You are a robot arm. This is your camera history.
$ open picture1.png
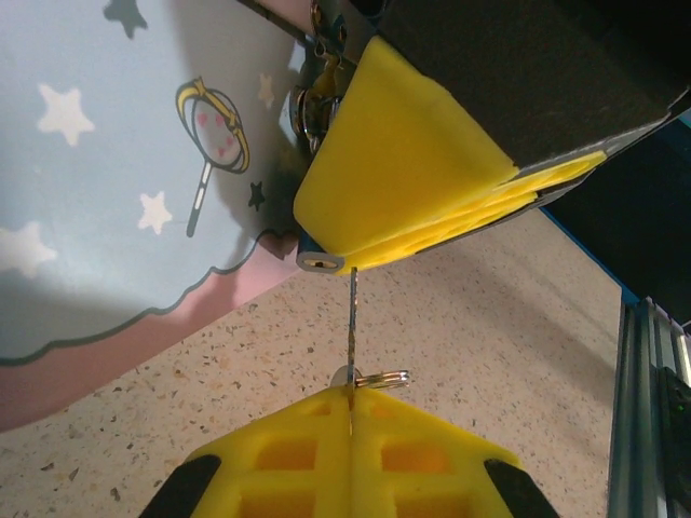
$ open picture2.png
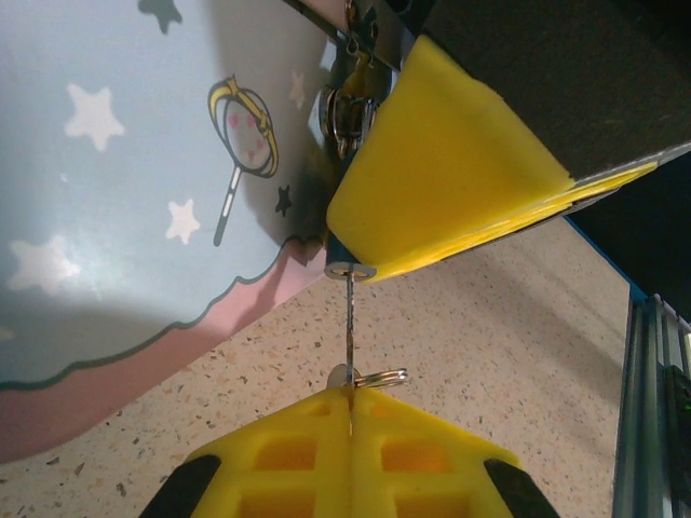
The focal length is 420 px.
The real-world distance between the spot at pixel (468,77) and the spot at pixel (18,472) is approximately 6.2 in.
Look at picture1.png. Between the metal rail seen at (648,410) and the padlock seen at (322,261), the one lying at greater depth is the metal rail.
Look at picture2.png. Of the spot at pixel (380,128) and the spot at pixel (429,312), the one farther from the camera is the spot at pixel (429,312).
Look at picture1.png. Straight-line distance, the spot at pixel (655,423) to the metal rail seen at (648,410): 0.5 in.
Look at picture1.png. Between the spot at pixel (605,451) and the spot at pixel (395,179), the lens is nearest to the spot at pixel (395,179).
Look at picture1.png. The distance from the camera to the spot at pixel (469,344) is 11.8 in.
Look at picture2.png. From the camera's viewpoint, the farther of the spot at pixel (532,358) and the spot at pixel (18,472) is the spot at pixel (532,358).
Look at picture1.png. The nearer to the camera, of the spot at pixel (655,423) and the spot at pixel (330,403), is the spot at pixel (330,403).
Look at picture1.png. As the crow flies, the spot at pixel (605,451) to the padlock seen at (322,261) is 12.6 in.
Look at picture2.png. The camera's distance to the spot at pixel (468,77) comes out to 2.9 in.
